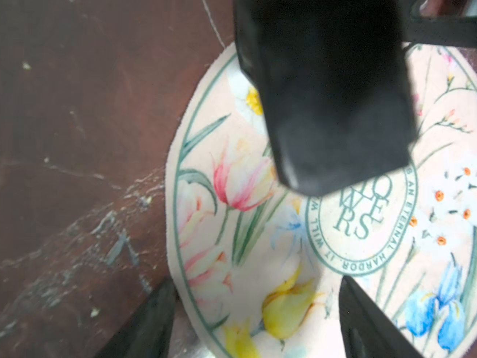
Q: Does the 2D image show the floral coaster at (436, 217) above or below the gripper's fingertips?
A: above
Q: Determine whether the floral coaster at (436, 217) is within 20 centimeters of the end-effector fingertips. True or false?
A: true
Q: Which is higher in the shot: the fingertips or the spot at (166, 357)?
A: the fingertips
